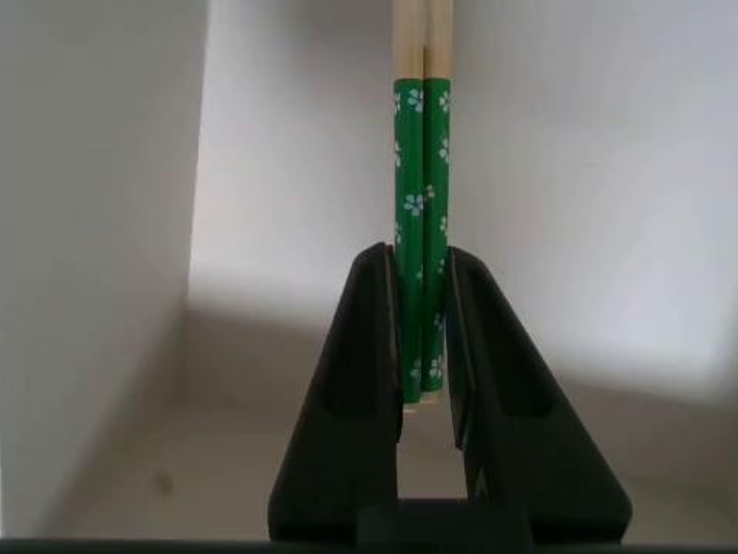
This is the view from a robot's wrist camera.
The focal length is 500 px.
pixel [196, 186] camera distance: 269 mm
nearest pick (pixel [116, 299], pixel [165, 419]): Pixel [116, 299]
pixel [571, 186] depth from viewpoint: 250 mm
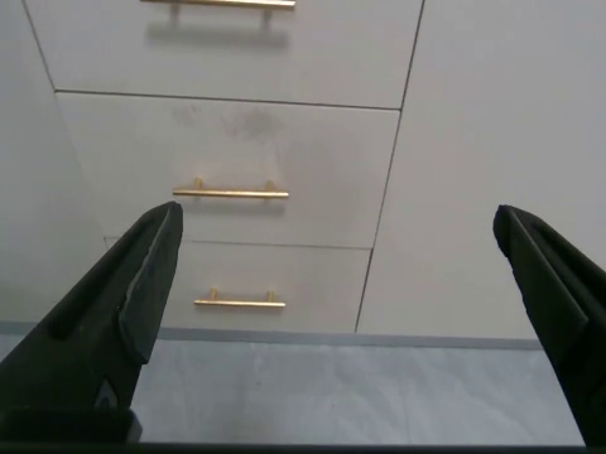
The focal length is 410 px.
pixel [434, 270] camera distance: 685 mm
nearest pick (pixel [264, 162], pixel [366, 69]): Pixel [366, 69]
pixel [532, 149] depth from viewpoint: 535 mm
